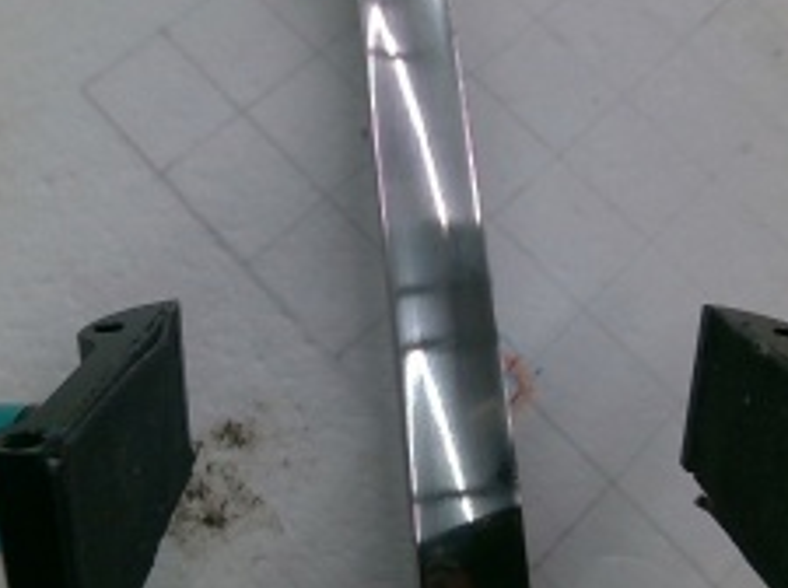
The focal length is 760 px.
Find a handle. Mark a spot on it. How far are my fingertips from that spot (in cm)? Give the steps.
Where the fingertips would meet: pixel (429, 365), depth ≈ 11.4 cm
Handle: pixel (429, 299), depth ≈ 12.9 cm
Ahead = object depth - fingertip depth = 12.9 - 11.4 = 1.5 cm
Right of the fingertips ≈ 0.1 cm
Down from the fingertips ≈ -1.0 cm
Total distance = √(ahead² + right² + down²) = √(1.5² + 0.1² + (-1.0)²) = 1.8 cm
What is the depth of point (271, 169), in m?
0.14
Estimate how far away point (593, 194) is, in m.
0.15
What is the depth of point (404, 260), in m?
0.13
